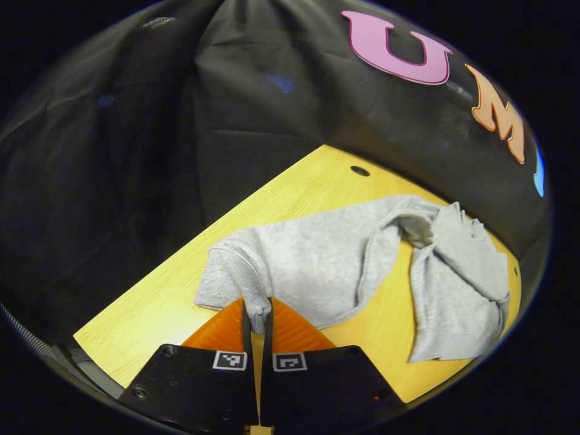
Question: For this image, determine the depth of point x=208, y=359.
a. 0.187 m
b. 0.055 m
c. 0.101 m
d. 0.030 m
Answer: b

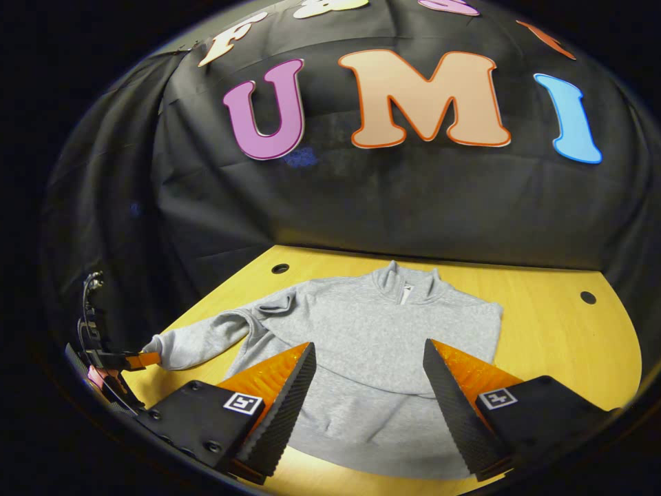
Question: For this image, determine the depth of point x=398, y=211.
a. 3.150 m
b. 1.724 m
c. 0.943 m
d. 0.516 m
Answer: d

